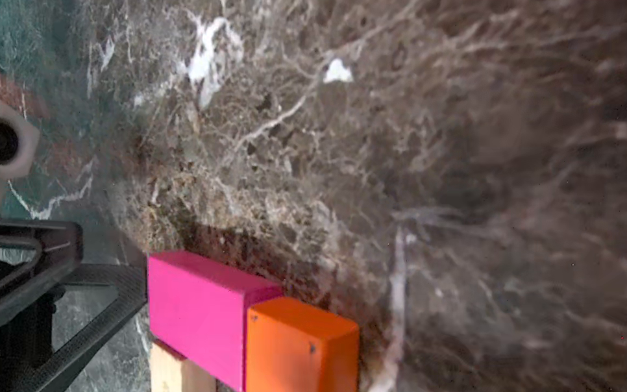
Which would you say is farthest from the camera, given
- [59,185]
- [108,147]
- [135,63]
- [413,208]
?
[59,185]

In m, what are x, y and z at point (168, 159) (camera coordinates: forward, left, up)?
(0.178, 0.059, 0.013)

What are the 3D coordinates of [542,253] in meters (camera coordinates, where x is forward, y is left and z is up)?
(0.079, -0.041, -0.010)

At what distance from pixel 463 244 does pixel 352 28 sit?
0.181 ft

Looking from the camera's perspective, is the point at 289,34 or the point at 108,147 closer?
the point at 289,34

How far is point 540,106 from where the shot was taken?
3.11 inches

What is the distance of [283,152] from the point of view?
0.128 m

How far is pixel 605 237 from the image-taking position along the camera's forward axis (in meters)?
0.072

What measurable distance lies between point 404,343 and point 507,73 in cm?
5.8

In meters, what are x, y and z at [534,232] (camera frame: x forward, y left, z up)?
(0.080, -0.040, -0.006)

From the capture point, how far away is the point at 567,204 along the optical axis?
76mm

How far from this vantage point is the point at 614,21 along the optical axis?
71 millimetres

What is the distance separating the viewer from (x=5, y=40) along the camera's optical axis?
1.233 ft

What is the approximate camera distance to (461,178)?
9.0cm

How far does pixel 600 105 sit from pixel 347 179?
55 millimetres

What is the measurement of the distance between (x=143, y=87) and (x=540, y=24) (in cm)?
16.2

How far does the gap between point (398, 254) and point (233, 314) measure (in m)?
0.051

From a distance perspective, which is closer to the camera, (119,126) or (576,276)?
(576,276)

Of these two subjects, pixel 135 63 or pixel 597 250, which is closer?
pixel 597 250

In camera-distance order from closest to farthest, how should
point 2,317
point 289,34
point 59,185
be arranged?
point 289,34
point 2,317
point 59,185

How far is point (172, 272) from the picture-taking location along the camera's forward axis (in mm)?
148

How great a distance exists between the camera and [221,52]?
148 mm

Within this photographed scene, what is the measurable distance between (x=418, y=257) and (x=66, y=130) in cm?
25.2
